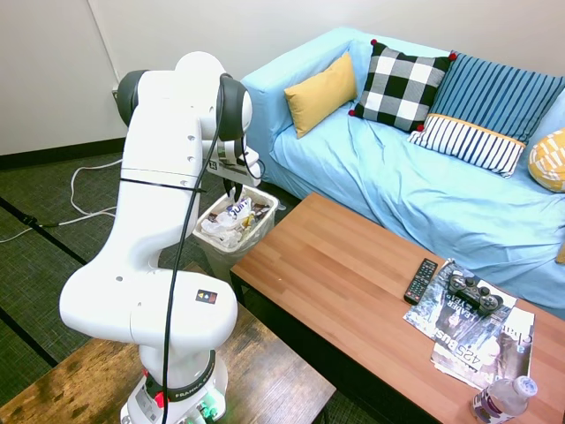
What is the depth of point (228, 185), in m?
1.188
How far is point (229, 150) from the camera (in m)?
0.957
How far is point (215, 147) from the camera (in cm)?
95.2
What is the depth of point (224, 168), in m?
1.142
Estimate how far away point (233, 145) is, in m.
0.951
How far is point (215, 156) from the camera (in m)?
0.973
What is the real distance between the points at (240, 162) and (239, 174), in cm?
5.9
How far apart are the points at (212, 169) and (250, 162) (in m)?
0.173
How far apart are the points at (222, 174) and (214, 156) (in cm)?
19.3
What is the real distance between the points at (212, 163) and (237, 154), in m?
0.221
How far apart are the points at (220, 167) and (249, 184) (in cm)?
11.8
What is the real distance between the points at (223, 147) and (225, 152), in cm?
1.6
